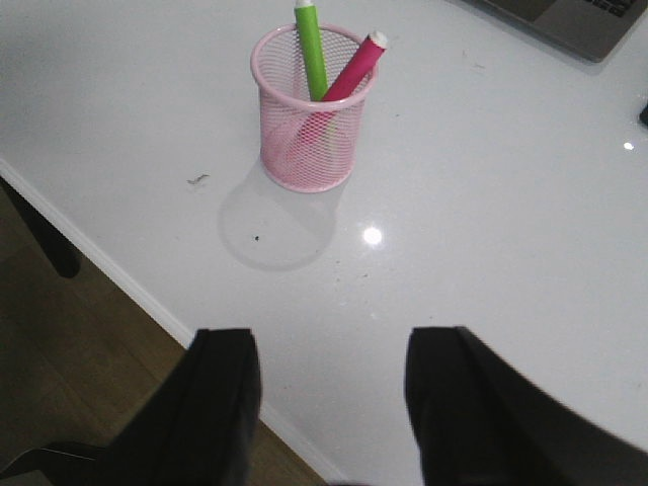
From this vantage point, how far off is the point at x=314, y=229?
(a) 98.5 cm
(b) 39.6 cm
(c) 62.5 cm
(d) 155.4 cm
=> b
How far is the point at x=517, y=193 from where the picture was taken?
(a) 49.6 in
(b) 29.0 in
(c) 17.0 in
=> c
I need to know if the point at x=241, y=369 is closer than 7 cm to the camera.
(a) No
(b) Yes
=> a
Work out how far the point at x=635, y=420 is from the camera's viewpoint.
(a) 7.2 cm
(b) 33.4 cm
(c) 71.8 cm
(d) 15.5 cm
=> b
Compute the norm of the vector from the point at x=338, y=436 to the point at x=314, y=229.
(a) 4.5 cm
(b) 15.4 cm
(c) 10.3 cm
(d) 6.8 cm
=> b
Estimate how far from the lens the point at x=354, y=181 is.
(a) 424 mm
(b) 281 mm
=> a
